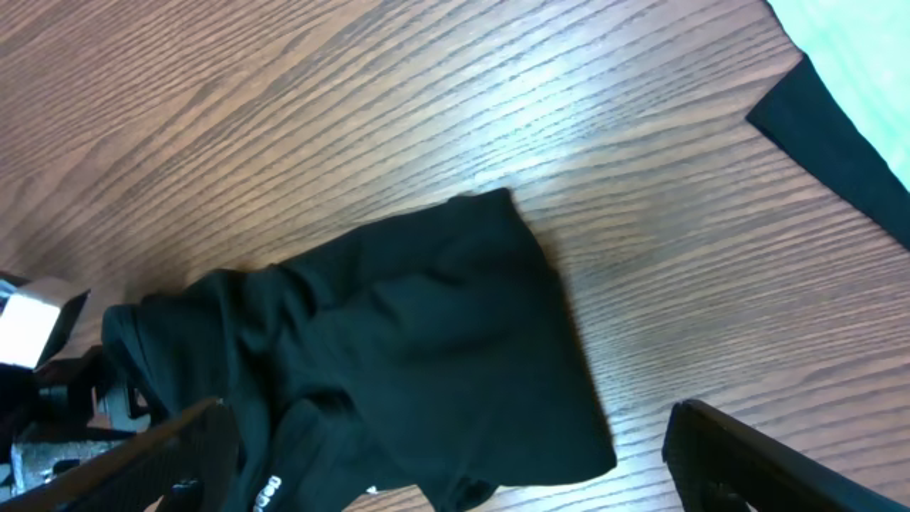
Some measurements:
Distance the end effector must still advance to draw even with the black cloth located at (798, 115)?
A. 8.5 cm B. 6.1 cm C. 11.9 cm D. 16.7 cm

D

Should you shift left or right to be lined up with the black cloth located at (798, 115)?
A. right B. left

A

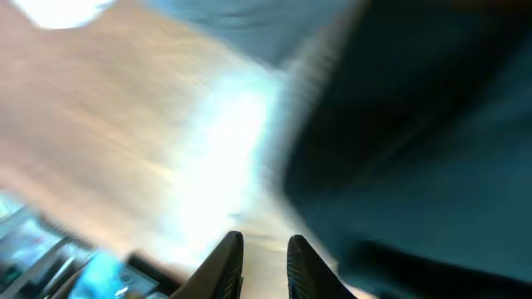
Distance the end effector must still advance to draw even with the grey garment located at (263, 26)?
A. 4.6 cm B. 9.0 cm C. 17.8 cm D. 2.3 cm

B

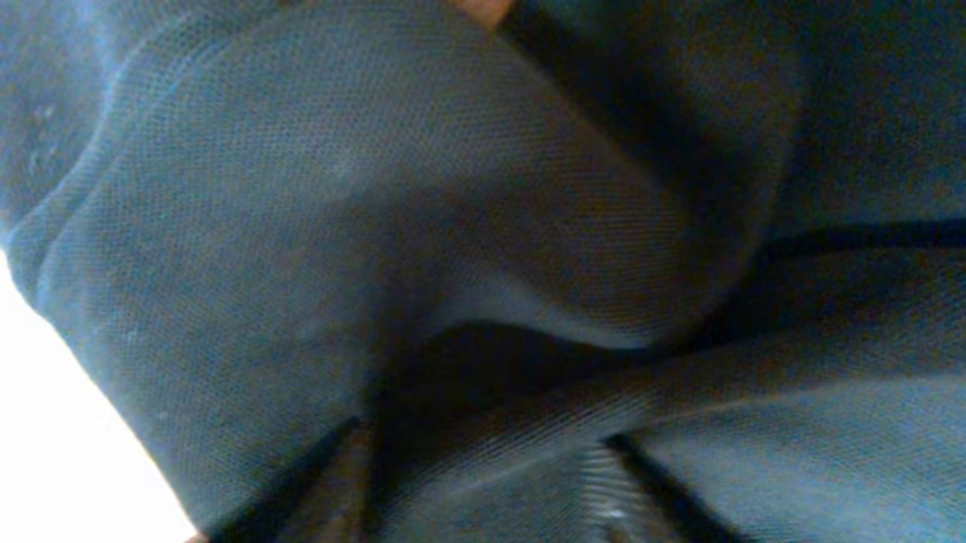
Distance the end effector must still advance to draw even with the grey garment located at (313, 181)?

0.6 cm

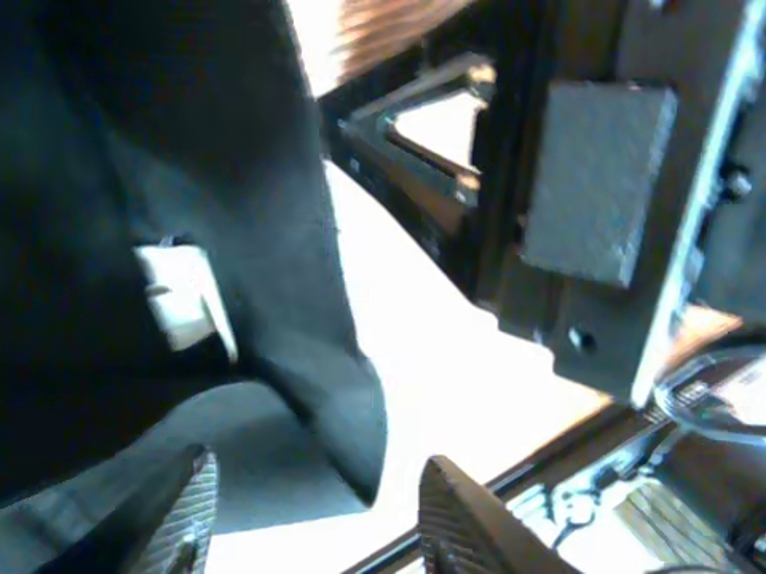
Distance the end effector must still advance to draw even with the black cloth located at (43, 133)?
A. 2.1 cm B. 3.9 cm C. 7.3 cm D. 1.1 cm

C

